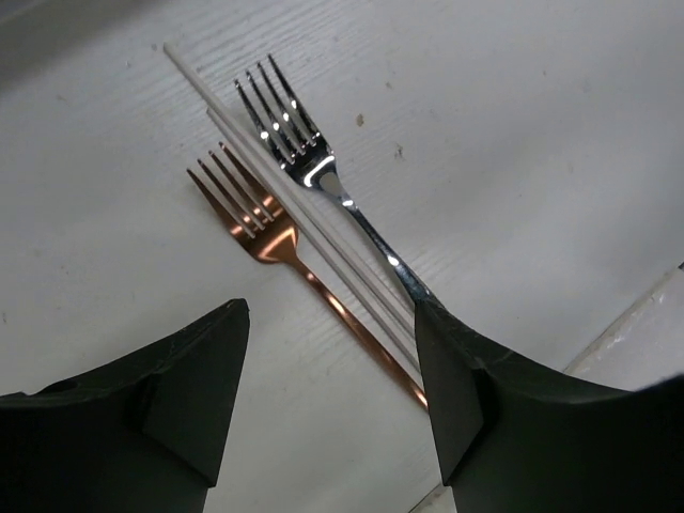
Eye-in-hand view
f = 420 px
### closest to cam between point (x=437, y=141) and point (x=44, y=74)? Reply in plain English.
Looking at point (x=437, y=141) and point (x=44, y=74), the camera sits closer to point (x=44, y=74).

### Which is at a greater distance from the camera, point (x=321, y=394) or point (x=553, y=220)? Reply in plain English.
Comparing how far point (x=321, y=394) and point (x=553, y=220) are from the camera, the farther is point (x=553, y=220).

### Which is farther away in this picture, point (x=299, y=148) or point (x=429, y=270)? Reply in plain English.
Between point (x=299, y=148) and point (x=429, y=270), the one lying at greater depth is point (x=429, y=270).

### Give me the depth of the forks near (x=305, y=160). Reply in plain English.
Seen from the camera, the forks near (x=305, y=160) lies at a depth of 8.0 inches.

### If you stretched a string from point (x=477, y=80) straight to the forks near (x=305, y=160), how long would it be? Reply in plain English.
The real-world distance between point (x=477, y=80) and the forks near (x=305, y=160) is approximately 4.4 inches.

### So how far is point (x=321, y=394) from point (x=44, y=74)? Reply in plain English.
In the real scene, point (x=321, y=394) and point (x=44, y=74) are separated by 7.5 inches, point to point.

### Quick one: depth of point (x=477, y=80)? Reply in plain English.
The z-distance from the camera to point (x=477, y=80) is 9.2 inches.

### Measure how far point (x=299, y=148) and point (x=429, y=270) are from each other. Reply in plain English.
Taking depth into account, point (x=299, y=148) and point (x=429, y=270) are 3.8 inches apart.

